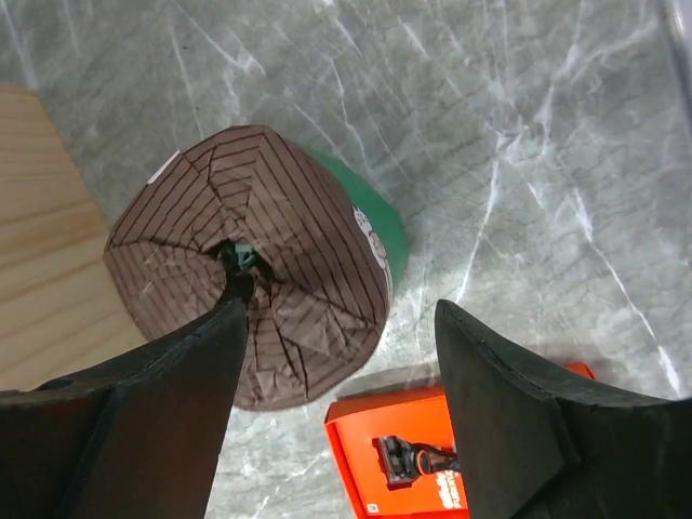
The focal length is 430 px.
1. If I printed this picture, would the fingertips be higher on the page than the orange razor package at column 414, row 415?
Yes
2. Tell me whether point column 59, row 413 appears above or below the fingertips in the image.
Below
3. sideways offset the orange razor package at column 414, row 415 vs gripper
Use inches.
2 in to the right
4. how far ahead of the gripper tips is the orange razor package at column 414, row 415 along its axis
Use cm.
About 2 cm
